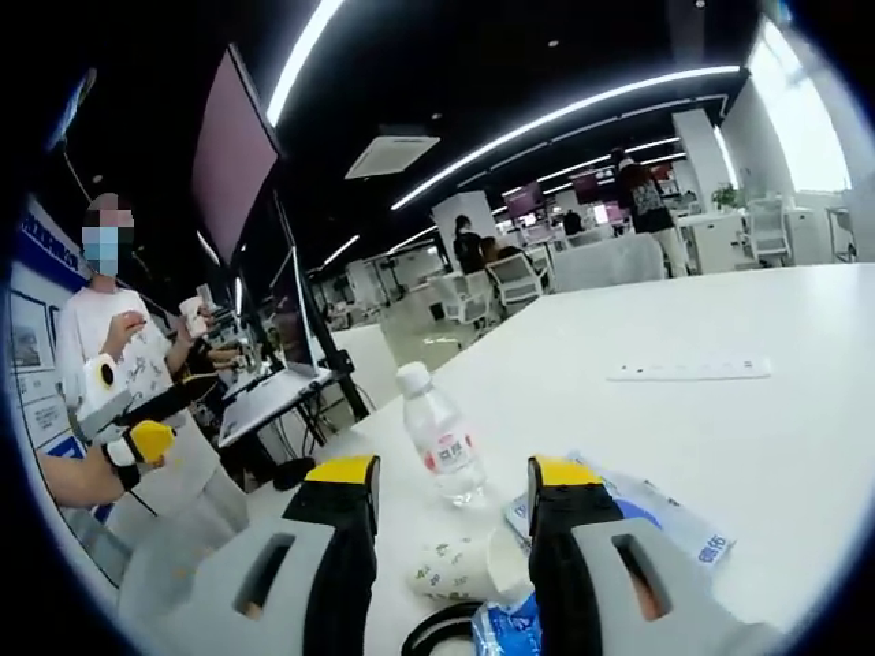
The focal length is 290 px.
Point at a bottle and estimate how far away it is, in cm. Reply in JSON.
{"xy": [435, 427], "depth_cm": 26.6}
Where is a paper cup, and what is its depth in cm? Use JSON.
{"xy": [487, 567], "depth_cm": 14.8}
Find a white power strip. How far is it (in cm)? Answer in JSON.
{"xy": [645, 372], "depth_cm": 39.0}
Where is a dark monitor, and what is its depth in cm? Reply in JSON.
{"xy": [290, 321], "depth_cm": 56.5}
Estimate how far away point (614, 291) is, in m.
0.841
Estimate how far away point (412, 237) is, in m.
5.243
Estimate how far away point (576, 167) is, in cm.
450.5
